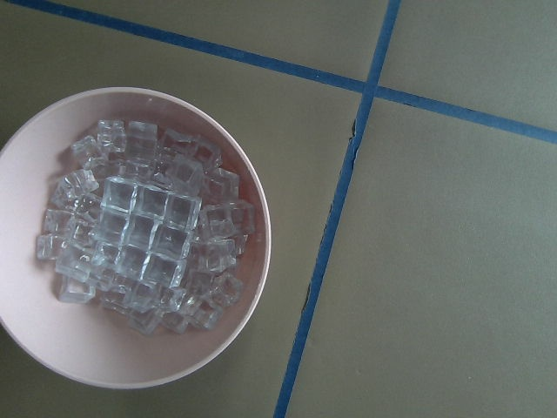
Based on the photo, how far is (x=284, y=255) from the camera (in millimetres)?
358

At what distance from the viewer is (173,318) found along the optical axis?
32.0cm

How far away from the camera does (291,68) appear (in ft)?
1.164

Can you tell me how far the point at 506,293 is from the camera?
351mm

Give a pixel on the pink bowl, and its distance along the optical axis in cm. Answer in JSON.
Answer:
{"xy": [248, 287], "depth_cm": 30.0}

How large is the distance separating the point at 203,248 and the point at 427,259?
0.637 feet

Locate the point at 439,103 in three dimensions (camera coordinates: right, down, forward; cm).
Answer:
(13.9, -9.1, 35.0)

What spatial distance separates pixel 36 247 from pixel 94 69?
0.165m

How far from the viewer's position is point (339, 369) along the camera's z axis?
1.174 ft

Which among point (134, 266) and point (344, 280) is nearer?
point (134, 266)

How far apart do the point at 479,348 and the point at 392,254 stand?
113mm

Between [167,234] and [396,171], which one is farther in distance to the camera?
[396,171]

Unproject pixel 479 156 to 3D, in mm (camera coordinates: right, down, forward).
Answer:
(173, -45, 350)

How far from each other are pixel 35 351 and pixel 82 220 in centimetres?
9.9

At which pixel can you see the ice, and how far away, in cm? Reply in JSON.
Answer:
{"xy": [147, 245], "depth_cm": 31.2}

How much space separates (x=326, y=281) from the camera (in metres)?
0.357

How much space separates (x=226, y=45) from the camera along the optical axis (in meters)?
0.357

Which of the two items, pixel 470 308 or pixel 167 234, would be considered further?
pixel 470 308

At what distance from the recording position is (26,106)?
1.198 ft
